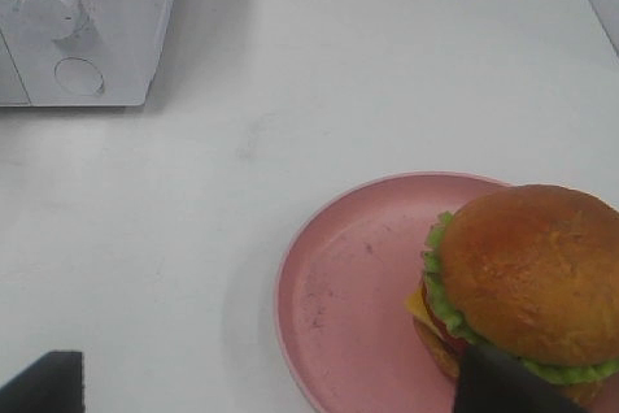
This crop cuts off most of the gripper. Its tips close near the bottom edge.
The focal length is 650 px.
[INFO] the pink plate at (354, 317) horizontal offset from tool tip: 2.3 inches right
[INFO] the burger at (543, 277) horizontal offset from tool tip: 4.9 inches right
[INFO] axial distance tip to the pink plate at (354, 317): 9.7 inches
[INFO] the burger at (543, 277) forward distance from tips along the gripper's pointing direction: 6.2 inches
